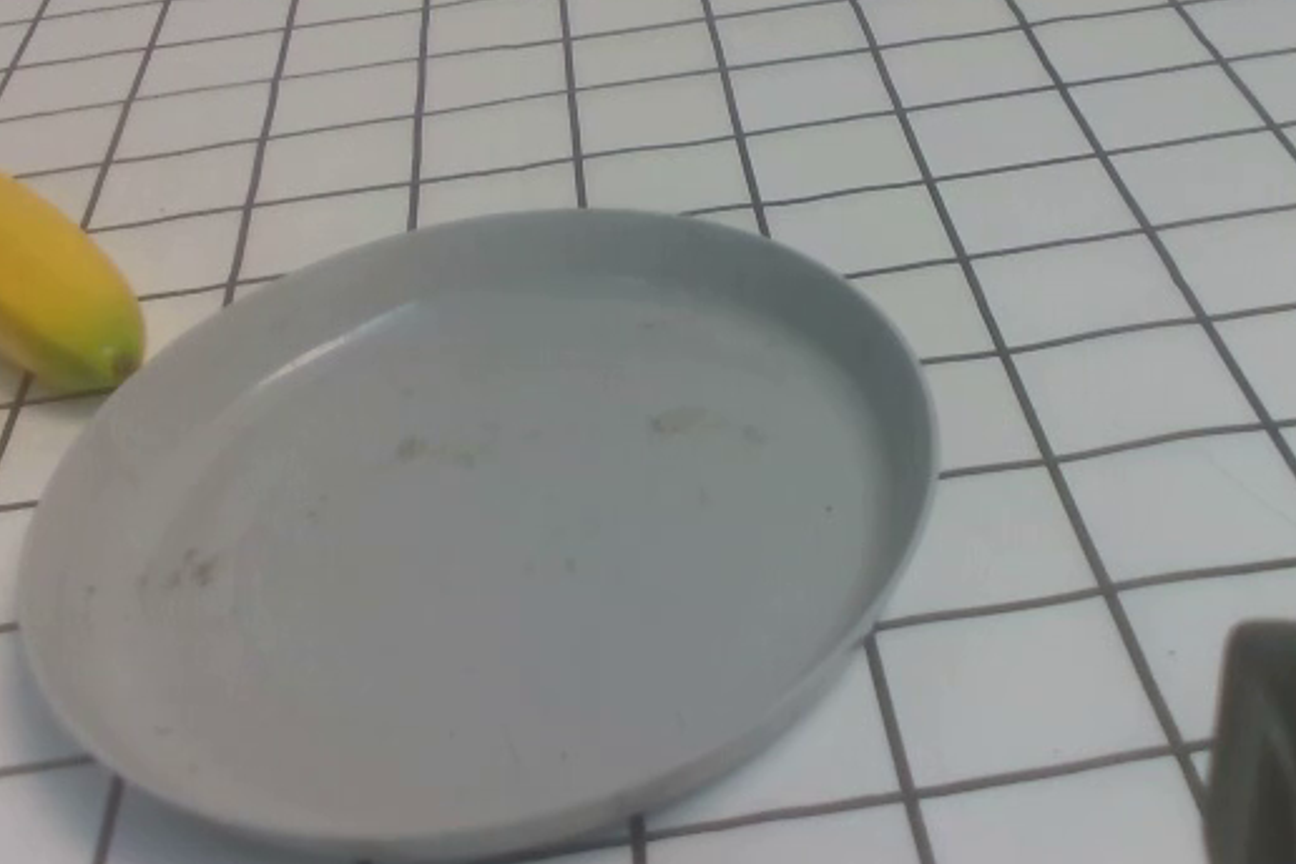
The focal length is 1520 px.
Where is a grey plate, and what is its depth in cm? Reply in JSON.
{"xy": [460, 526], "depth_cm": 33.8}
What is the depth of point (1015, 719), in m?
0.289
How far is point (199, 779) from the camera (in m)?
0.290
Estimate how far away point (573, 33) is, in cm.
52.3
